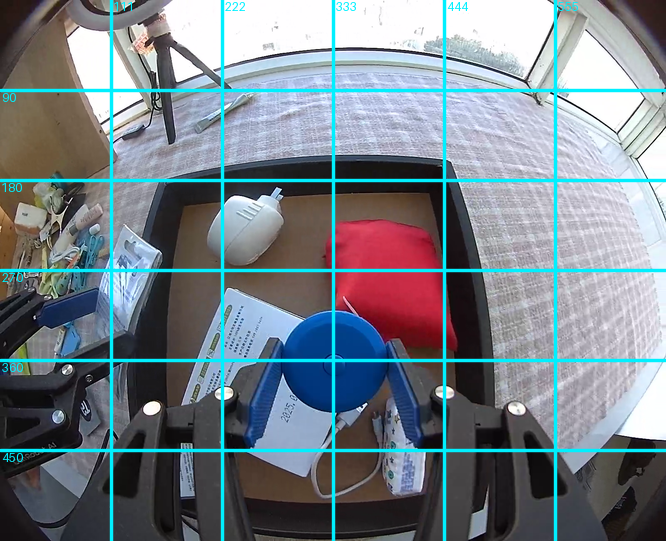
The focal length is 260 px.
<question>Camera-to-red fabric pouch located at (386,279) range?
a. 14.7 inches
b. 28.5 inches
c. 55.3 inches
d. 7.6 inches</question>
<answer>d</answer>
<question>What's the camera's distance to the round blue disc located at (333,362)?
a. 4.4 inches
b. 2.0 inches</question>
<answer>a</answer>
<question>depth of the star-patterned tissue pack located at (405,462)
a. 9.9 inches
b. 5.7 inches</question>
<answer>b</answer>
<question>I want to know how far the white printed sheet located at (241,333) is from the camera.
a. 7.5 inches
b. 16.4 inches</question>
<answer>a</answer>
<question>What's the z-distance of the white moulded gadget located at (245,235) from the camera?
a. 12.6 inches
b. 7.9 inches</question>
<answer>b</answer>
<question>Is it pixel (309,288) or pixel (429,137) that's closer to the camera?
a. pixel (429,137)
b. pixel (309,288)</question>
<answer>b</answer>
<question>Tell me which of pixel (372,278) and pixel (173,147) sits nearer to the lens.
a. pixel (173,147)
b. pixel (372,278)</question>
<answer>b</answer>
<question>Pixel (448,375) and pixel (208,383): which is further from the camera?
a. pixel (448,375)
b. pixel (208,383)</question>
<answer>a</answer>
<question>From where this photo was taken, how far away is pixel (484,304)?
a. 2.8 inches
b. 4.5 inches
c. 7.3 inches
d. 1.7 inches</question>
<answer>c</answer>
